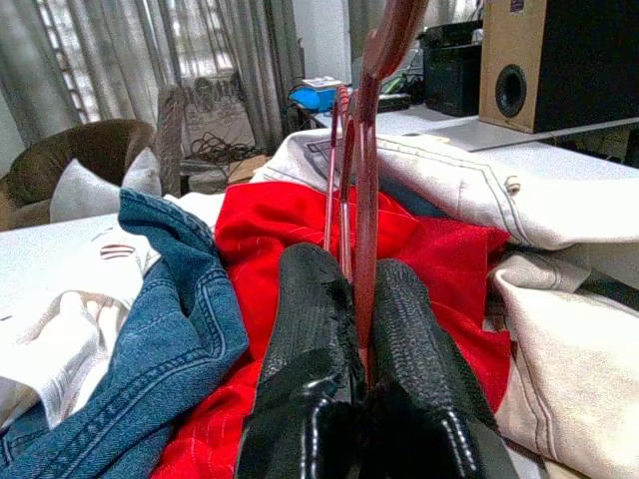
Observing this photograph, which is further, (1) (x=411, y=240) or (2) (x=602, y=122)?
(2) (x=602, y=122)

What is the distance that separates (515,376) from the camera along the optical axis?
0.233m

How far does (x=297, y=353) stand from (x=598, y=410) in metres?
0.214

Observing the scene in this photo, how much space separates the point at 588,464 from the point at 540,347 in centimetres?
5.6

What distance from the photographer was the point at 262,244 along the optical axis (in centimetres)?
27.3

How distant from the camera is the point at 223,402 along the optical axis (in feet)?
0.605

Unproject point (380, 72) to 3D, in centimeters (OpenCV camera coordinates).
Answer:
(1.0, -2.8, 6.9)

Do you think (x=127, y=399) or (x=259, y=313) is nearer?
(x=127, y=399)

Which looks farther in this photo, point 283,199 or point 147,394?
point 283,199

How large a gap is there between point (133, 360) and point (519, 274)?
227 mm

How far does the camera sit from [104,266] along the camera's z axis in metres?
0.436

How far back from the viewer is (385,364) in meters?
0.063

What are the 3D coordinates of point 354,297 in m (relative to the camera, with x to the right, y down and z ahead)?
(0.006, 0.011, 0.077)

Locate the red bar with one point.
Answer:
(365, 180)

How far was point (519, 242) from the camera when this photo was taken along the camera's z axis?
0.881ft

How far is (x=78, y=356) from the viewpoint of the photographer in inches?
9.32

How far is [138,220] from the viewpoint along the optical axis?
0.290m

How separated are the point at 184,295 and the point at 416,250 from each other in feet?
0.523
